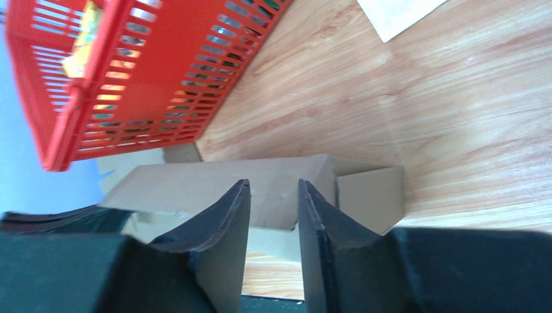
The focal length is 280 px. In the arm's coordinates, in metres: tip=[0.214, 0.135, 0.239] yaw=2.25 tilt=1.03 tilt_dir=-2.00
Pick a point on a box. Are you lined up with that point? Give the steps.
Box: at (163, 190)
Spot straight below the gripper: (387, 168)
Gap right in the image: about -0.147 m
Gap up in the image: about -0.015 m
Image right, in the arm's axes = (cos(yaw), sin(yaw)) = (cos(2.25), sin(2.25)) = (-0.628, 0.778)
Image up, in the arm's axes = (-sin(yaw), cos(yaw)) = (-0.778, -0.628)
Move = gap right * image right + gap up * image up = -0.147 * (-0.628, 0.778) + (-0.015) * (-0.778, -0.628) = (0.104, -0.105) m
Target = tip + move = (0.214, 0.135) + (0.104, -0.105) = (0.318, 0.030) m
Distance to move = sqrt(0.104^2 + (-0.105)^2) = 0.148 m
Lined up (within 0.02 m)? 0.148 >= 0.02, so no
